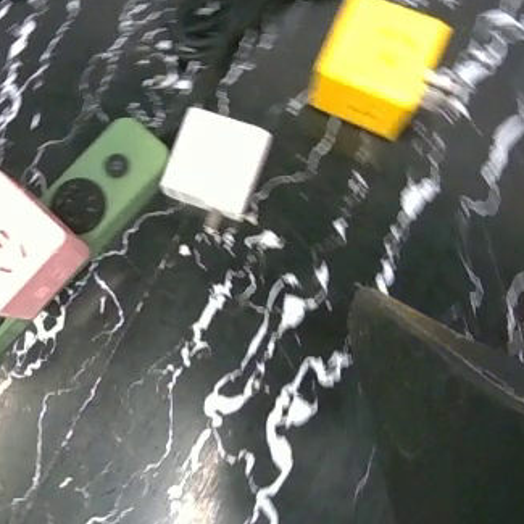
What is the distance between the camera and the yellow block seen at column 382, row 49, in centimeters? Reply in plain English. The camera sees the yellow block seen at column 382, row 49 at a depth of 37 cm.
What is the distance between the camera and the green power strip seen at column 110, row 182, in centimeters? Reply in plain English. The camera sees the green power strip seen at column 110, row 182 at a depth of 41 cm.
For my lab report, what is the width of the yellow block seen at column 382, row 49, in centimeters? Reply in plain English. The yellow block seen at column 382, row 49 is roughly 6 cm across.
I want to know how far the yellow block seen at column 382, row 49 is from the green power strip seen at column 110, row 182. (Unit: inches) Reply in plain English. The yellow block seen at column 382, row 49 and the green power strip seen at column 110, row 182 are 7 in apart.
